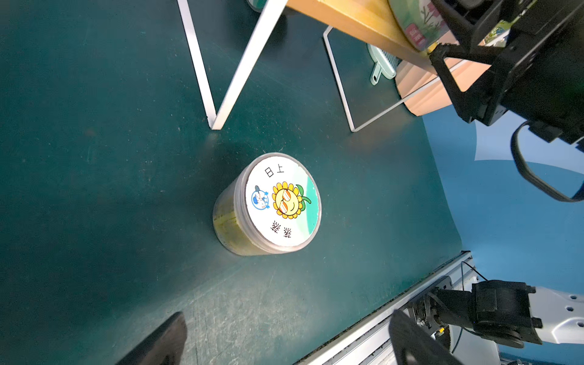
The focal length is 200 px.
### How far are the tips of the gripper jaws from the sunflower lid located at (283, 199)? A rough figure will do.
9cm.

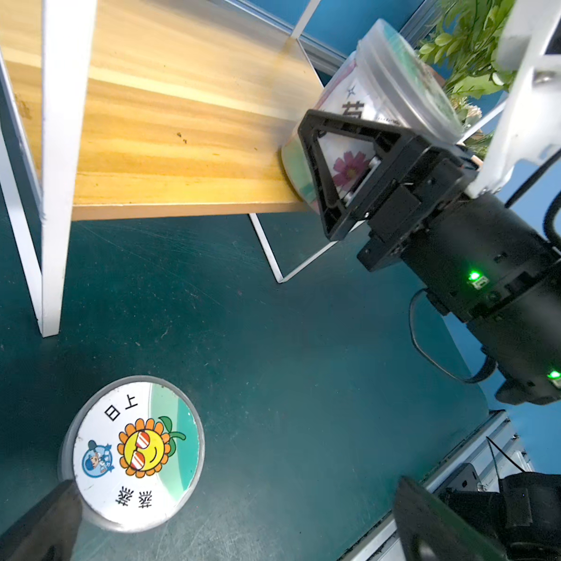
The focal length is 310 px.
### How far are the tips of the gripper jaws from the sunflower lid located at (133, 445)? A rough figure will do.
11cm.

